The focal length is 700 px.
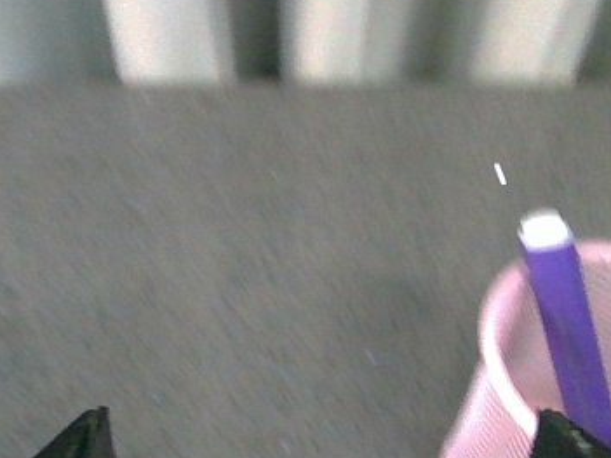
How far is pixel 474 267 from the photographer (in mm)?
372

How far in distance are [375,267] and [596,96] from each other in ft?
0.758

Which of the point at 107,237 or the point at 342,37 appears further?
the point at 342,37

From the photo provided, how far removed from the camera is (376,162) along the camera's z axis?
0.436 metres

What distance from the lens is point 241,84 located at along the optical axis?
1.632 feet

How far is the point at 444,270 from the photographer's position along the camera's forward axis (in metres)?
0.369

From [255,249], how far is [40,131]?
0.182m

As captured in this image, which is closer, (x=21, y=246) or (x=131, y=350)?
(x=131, y=350)

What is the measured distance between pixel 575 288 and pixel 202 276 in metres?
0.198

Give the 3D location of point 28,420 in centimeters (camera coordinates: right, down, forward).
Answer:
(-12.3, 8.5, 29.3)

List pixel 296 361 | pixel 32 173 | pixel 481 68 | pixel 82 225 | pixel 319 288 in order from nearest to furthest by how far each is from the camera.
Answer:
pixel 296 361 → pixel 319 288 → pixel 82 225 → pixel 32 173 → pixel 481 68

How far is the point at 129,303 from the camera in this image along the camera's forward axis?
1.134ft

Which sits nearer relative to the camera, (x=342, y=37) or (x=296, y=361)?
(x=296, y=361)

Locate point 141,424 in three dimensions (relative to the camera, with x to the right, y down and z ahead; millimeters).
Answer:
(-72, 85, 295)

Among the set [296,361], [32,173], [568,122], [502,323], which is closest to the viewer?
[502,323]

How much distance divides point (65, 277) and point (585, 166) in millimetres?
313

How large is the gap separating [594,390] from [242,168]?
256 millimetres

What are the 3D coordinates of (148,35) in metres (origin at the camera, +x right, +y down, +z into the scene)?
(-0.104, -0.128, 0.466)

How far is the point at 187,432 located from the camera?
29.3 cm

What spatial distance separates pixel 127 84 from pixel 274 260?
210 mm

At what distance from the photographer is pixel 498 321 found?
8.68 inches

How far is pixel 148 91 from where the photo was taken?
19.24 inches

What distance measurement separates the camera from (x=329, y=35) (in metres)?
0.475
